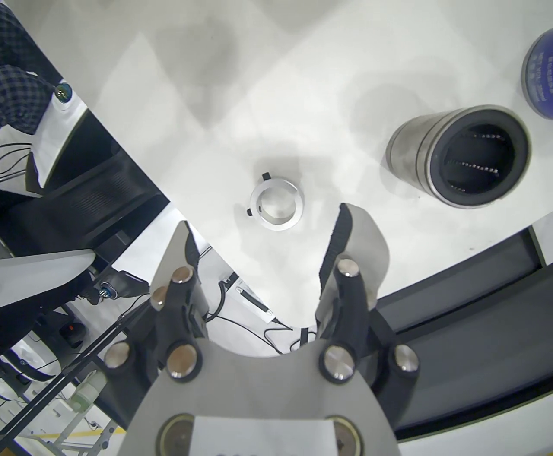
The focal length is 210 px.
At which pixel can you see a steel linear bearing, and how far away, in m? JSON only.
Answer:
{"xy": [457, 155], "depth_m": 0.115}

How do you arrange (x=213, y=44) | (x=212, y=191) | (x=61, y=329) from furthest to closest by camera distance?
(x=61, y=329) > (x=212, y=191) > (x=213, y=44)

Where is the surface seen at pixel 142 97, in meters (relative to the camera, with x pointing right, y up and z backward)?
(-0.122, 0.120, -0.193)

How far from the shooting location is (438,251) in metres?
0.184

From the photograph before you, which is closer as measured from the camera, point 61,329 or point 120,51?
point 120,51

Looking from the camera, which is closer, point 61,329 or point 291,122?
point 291,122

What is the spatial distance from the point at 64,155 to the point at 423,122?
0.780 m

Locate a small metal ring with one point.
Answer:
[276, 205]

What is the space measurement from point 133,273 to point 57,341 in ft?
4.022

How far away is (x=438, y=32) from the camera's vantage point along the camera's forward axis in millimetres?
126

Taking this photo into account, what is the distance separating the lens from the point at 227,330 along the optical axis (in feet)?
3.775

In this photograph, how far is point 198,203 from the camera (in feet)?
0.735

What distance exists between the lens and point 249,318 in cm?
108.7

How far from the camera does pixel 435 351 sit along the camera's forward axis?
1.523 feet

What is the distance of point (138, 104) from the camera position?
197mm

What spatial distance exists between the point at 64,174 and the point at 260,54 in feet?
2.397

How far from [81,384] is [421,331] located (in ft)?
3.964

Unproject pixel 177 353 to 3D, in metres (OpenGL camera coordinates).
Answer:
(-0.026, -0.038, -0.059)

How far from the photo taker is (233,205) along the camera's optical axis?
21.5cm
